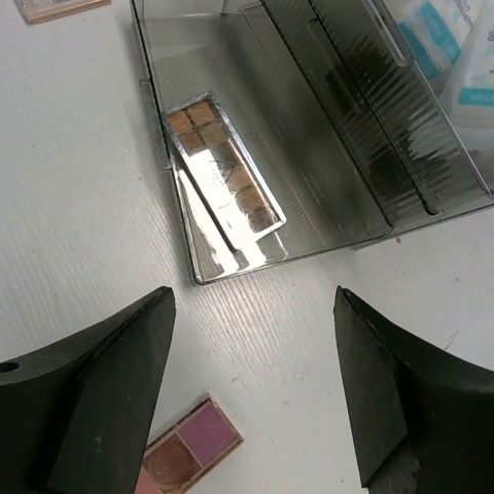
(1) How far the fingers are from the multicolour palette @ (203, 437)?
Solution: approx. 20.6 centimetres
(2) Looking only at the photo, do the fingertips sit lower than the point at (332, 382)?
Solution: no
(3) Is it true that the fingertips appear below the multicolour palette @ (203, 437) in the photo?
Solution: no
